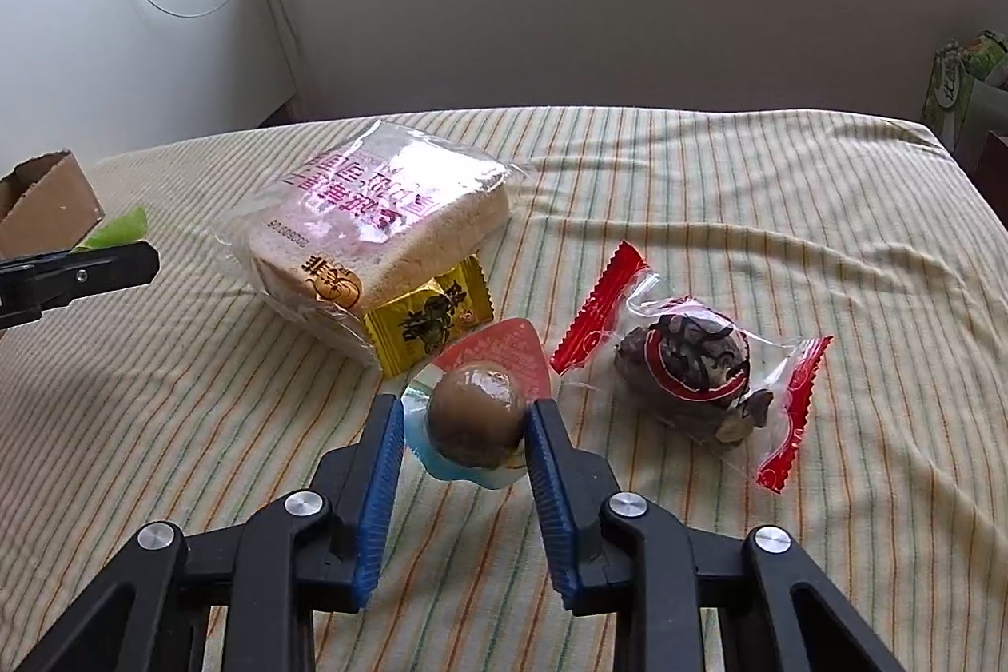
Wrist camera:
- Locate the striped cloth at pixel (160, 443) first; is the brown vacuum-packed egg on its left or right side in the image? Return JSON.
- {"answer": "right"}
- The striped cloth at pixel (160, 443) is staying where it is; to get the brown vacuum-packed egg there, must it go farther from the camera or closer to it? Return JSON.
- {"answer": "farther"}
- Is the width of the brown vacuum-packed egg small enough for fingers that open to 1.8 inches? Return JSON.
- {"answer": true}
